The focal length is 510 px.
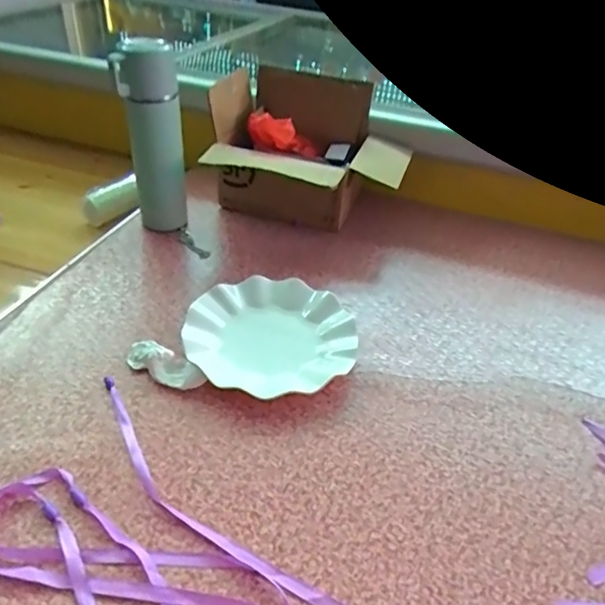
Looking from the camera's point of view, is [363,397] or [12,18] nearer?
[363,397]

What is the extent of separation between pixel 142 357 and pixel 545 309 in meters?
0.499

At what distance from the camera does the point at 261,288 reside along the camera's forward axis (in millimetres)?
609

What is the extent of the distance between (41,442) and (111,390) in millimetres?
75

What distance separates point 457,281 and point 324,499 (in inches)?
14.82

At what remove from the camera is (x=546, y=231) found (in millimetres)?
814

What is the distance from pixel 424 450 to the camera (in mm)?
472

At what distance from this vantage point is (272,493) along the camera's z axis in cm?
42.7

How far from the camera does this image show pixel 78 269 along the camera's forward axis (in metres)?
0.642

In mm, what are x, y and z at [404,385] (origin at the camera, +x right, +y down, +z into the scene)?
(106, 87, 533)

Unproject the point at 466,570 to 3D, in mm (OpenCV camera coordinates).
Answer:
(125, 204, 389)

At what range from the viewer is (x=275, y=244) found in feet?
2.367

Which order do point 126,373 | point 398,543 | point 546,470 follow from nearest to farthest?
point 398,543
point 546,470
point 126,373

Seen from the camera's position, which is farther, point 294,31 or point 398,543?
point 294,31

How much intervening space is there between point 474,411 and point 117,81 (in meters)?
0.528

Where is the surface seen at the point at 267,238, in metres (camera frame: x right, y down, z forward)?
(-0.050, -0.093, 0.734)

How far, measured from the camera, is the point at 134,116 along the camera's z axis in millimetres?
616

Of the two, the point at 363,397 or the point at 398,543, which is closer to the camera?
the point at 398,543

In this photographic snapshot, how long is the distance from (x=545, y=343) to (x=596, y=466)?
0.168m

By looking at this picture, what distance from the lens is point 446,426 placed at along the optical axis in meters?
0.496

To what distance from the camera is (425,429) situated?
491mm

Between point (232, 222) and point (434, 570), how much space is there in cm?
53.7

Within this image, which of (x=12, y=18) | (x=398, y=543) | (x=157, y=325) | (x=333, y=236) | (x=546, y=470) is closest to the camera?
(x=398, y=543)
